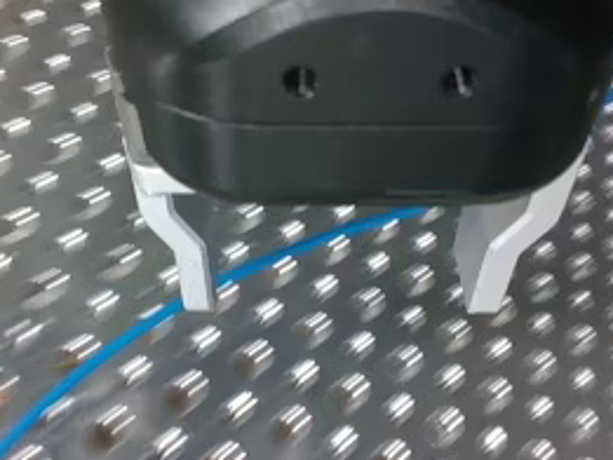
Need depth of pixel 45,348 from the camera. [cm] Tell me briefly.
The distance from the camera to pixel 45,348 is 17.1 centimeters.
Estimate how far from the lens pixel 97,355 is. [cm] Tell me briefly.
From where the picture was taken, pixel 97,355 is about 17.4 centimeters away.
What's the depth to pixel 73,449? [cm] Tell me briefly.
The range from the camera to pixel 73,449 is 16.1 centimeters.
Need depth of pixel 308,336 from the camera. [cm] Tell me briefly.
Relative to the camera, pixel 308,336 sits at a depth of 19.6 centimeters.
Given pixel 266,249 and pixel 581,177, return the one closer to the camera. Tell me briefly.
Between pixel 266,249 and pixel 581,177, the one more in the foreground is pixel 266,249.
